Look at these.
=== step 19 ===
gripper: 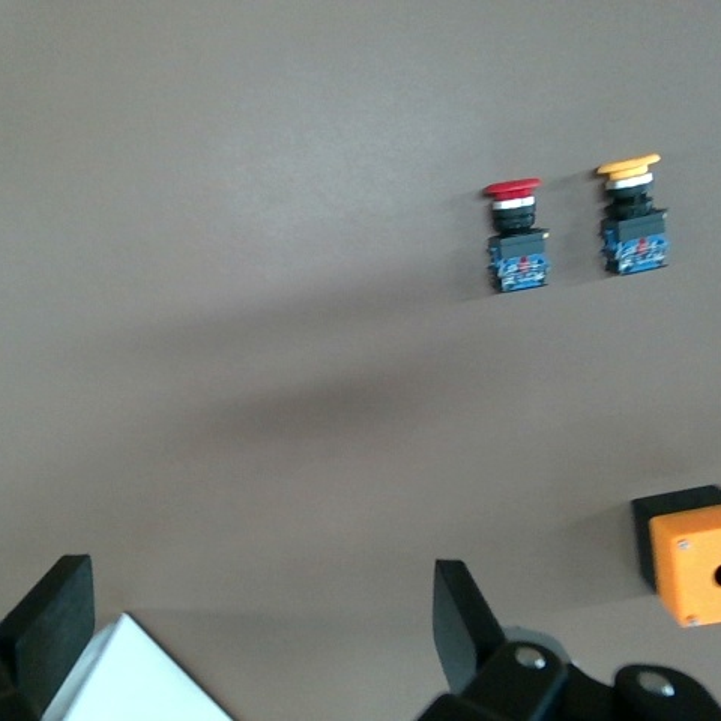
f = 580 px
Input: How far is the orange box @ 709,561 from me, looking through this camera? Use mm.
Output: Its depth is about 427 mm.
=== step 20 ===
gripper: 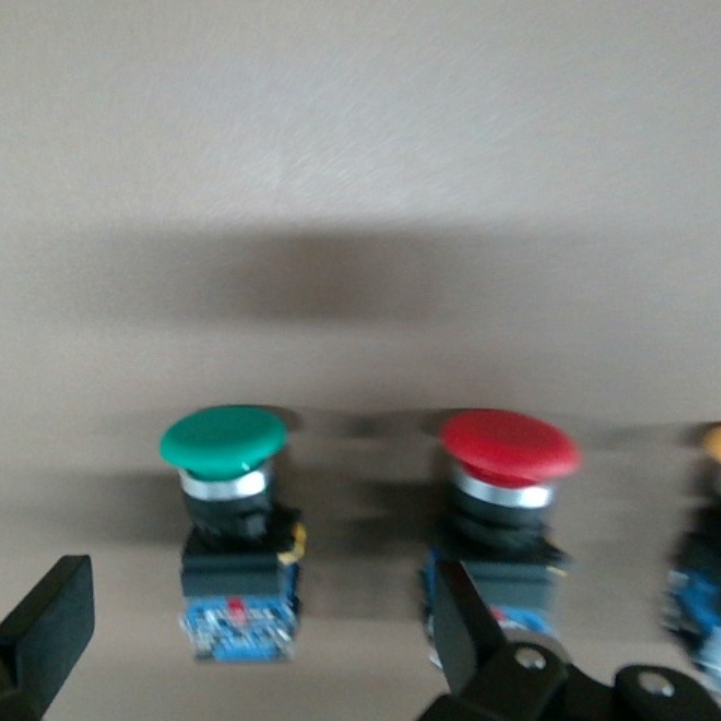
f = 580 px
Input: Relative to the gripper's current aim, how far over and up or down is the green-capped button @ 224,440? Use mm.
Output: Move 14 mm left and 34 mm up to align with the green-capped button @ 224,440.
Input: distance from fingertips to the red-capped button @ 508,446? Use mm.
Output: Something like 78 mm.
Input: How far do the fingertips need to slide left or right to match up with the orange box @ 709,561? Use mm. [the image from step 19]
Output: Should be 312 mm right.
